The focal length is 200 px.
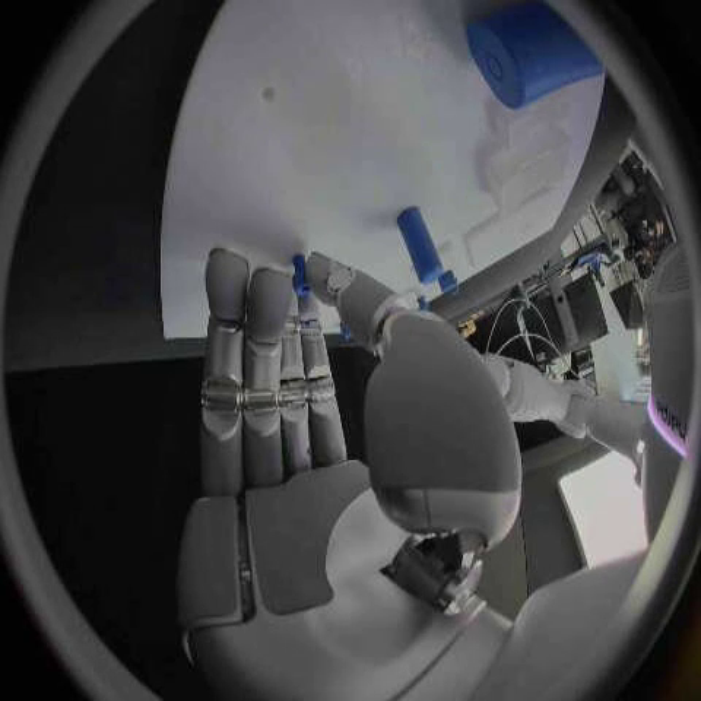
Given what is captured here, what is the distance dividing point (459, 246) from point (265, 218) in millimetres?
202

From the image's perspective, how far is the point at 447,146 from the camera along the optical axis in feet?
0.261

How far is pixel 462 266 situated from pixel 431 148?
7.95 inches

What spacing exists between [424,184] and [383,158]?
0.133ft

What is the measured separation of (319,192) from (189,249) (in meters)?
0.073

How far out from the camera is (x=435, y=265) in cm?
10.3

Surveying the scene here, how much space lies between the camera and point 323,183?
0.080m

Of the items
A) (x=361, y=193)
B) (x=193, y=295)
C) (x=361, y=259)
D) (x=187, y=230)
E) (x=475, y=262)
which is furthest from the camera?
(x=475, y=262)

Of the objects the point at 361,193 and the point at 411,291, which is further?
the point at 411,291

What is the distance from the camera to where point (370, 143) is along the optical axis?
6.9 centimetres

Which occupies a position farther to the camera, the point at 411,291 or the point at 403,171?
the point at 411,291

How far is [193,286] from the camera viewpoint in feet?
0.356

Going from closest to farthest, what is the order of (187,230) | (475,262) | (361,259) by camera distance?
(187,230) → (361,259) → (475,262)

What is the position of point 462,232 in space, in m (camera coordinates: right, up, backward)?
(0.121, 0.096, -0.168)

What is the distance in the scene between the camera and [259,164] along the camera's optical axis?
0.198ft

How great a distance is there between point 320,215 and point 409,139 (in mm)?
57

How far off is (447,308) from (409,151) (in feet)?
1.517

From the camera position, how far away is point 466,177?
0.104m

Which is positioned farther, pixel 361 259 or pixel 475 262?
pixel 475 262

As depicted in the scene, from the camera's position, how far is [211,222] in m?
0.074

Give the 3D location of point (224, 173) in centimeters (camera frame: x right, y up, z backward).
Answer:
(-4.7, 5.6, -5.7)

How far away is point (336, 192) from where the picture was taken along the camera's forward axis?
88mm

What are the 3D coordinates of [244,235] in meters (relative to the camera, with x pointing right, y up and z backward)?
(-0.054, 0.049, -0.091)
